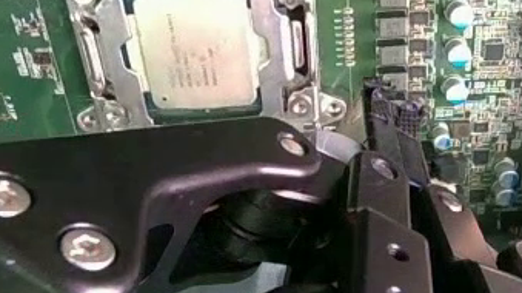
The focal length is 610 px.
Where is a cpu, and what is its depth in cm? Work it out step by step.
Position in the image: (200, 48)
Opposite edges: (138, 54), (255, 46)
Span in pixels = √((255 − 138)² + (54 − 46)²) = 117 px
Actual span ≈ 4.1 cm
Distance from the camera = focal length × actual span / span in pixels = 610 × 4.1 / 117 = 21.4 cm
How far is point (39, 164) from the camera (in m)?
0.08
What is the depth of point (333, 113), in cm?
23.3
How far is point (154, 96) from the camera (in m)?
0.22
